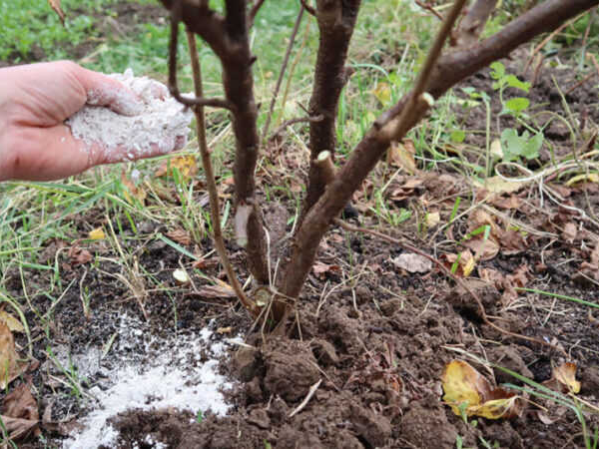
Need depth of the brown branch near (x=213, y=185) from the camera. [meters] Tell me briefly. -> Depth: 0.468 m.
